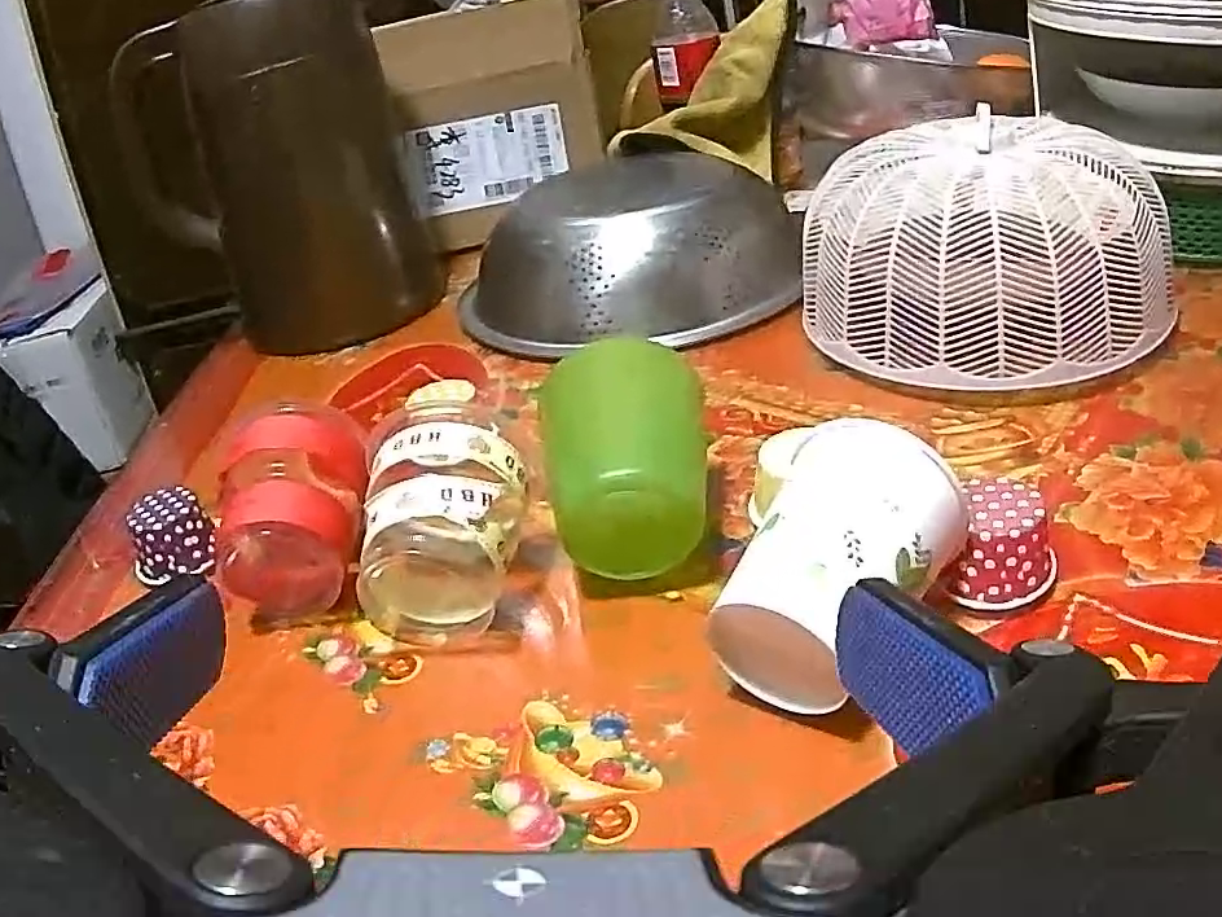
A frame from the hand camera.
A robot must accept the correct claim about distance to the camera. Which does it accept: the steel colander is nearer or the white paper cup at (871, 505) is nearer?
the white paper cup is nearer
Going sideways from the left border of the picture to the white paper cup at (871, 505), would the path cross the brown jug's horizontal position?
yes
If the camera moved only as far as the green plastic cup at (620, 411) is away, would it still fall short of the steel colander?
yes
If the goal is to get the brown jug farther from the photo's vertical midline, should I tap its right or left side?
right
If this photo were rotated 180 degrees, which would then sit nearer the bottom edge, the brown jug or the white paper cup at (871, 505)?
the brown jug
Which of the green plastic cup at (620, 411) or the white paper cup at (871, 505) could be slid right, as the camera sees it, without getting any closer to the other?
the white paper cup
